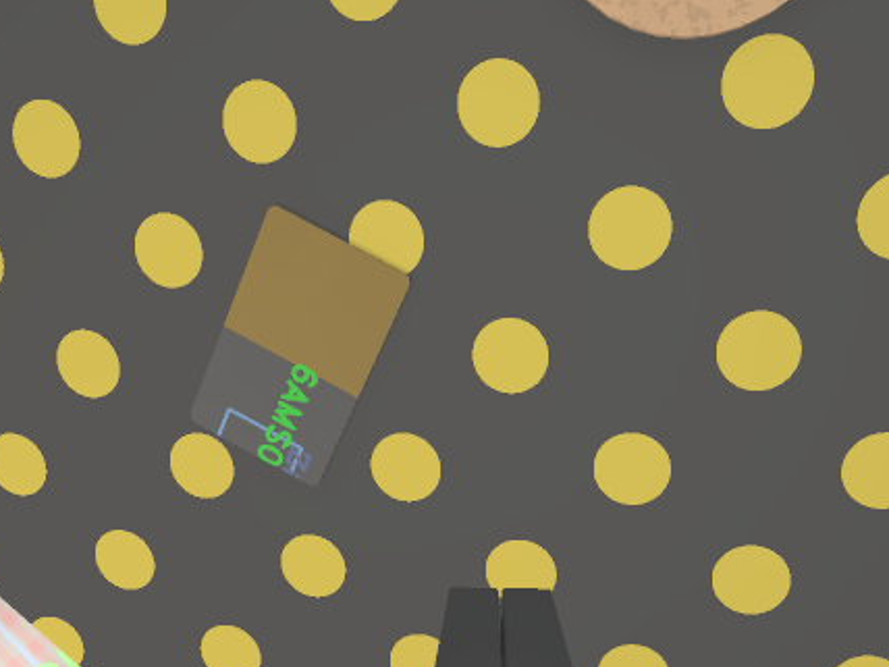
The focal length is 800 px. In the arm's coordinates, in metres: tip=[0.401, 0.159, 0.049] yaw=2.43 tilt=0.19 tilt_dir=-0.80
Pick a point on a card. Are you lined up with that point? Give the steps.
Card: pixel (298, 345)
Spot straight below the gripper: (557, 438)
Gap right in the image ≈ -0.092 m
Gap up in the image ≈ 0.027 m
Image right, in the arm's axes = (cos(yaw), sin(yaw)) = (cos(2.43), sin(2.43)) = (-0.757, 0.653)
Image up, in the arm's axes = (-sin(yaw), cos(yaw)) = (-0.653, -0.757)
Move = gap right × image right + gap up × image up = -0.092 × (-0.757, 0.653) + 0.027 × (-0.653, -0.757) = (0.052, -0.081) m
Goal = tip + move = (0.401, 0.159) + (0.052, -0.081) = (0.453, 0.078) m
Distance to move = √(0.052² + (-0.081)²) = 0.096 m
Lined up (within 0.02 m)? 0.096 ≥ 0.02, so no
